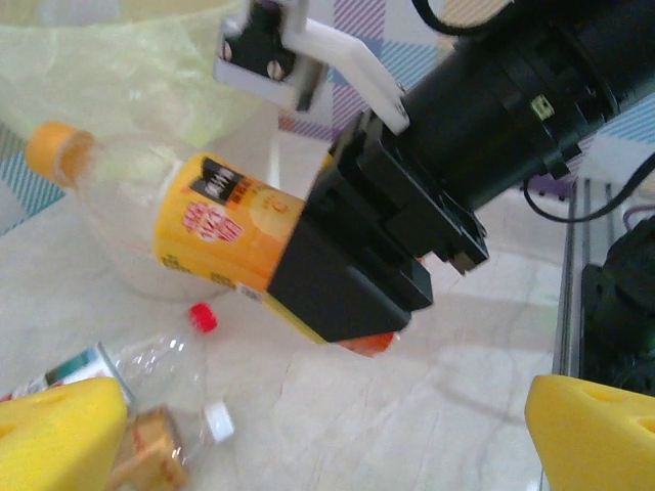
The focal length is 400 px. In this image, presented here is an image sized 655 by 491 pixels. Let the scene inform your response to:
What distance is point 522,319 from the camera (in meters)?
0.45

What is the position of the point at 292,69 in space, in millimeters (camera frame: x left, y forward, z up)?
(10, 140, 62)

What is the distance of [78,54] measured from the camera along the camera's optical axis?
0.25 meters

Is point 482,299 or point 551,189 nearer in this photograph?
point 482,299

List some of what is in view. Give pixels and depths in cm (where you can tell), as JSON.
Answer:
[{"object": "bin", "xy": [123, 61], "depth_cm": 26.1}, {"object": "brown-labelled bottle", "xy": [154, 445], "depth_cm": 29.3}, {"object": "red-capped clear bottle", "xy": [164, 353]}]

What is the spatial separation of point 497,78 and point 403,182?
4.7cm

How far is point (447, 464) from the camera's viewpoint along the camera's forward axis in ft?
1.12

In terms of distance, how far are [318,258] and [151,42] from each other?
212mm

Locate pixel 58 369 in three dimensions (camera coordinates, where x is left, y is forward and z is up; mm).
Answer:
(226, 341, -106)

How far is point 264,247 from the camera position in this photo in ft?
0.59

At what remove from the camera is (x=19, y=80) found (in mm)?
261

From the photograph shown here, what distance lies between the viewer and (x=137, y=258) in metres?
0.41

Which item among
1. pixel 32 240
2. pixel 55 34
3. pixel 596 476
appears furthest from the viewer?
pixel 32 240

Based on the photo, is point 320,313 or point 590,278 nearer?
point 320,313

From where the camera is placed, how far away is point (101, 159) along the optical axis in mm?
198

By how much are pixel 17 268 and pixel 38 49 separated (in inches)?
14.53

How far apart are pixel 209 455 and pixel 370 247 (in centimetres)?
29.5

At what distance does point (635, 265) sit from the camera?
1.137ft
